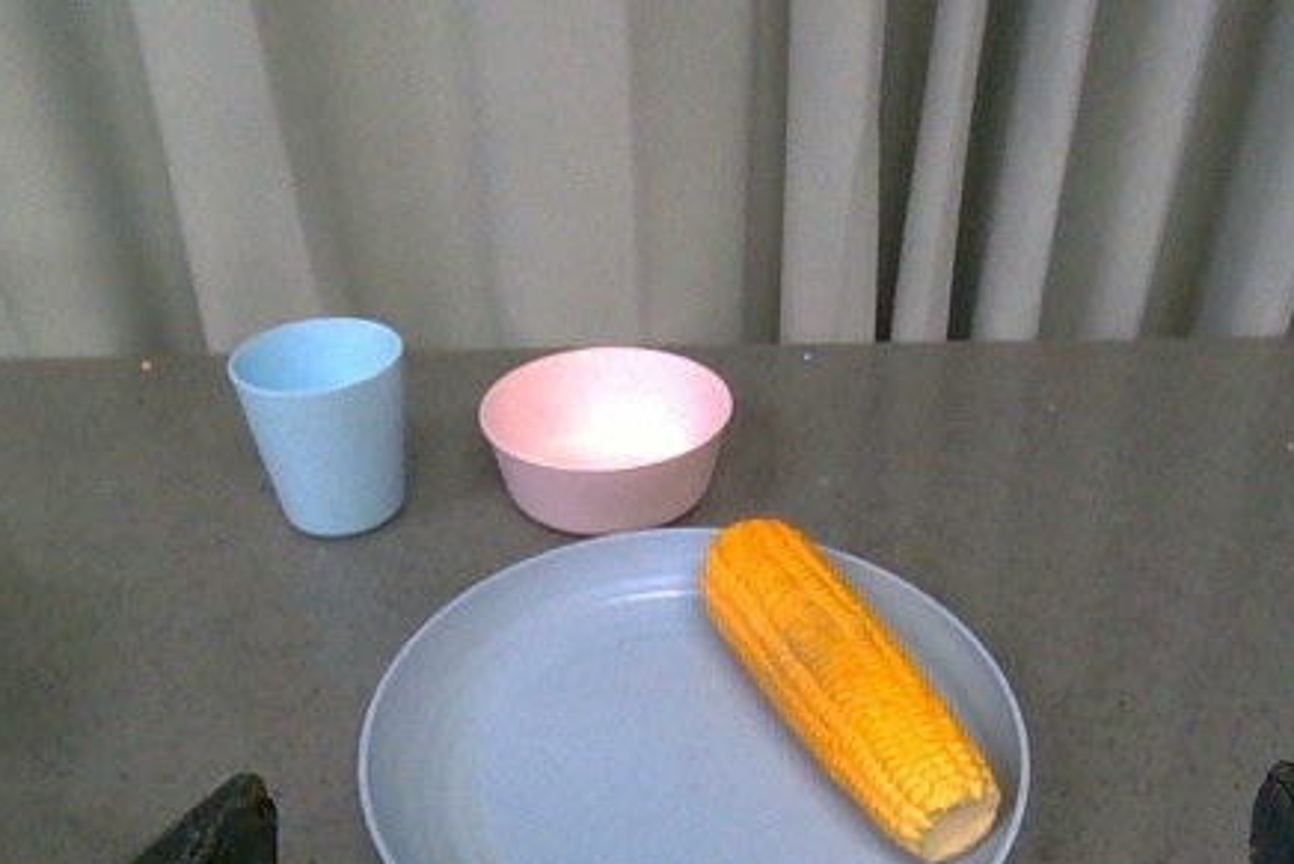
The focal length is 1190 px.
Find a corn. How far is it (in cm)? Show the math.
Location: (817, 648)
Endpoints: (795, 732), (901, 645)
Size in the image = √((901 − 795)² + (732 − 645)²) = 137 px
Actual size ≈ 4.7 cm
Distance = focal length × actual size / size in the image = 1190 × 4.7 / 137 = 40.8 cm
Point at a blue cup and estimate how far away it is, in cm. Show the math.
Location: (327, 470)
Endpoints: (314, 319), (322, 535)
Size in the image = √((322 − 314)² + (535 − 319)²) = 216 px
Actual size ≈ 10.4 cm
Distance = focal length × actual size / size in the image = 1190 × 10.4 / 216 = 57.3 cm
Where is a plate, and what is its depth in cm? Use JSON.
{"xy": [586, 791], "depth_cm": 41.1}
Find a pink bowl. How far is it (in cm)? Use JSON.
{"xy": [606, 434], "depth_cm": 61.1}
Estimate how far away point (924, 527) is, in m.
0.557
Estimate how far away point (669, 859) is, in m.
0.386
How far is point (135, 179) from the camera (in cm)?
69.8
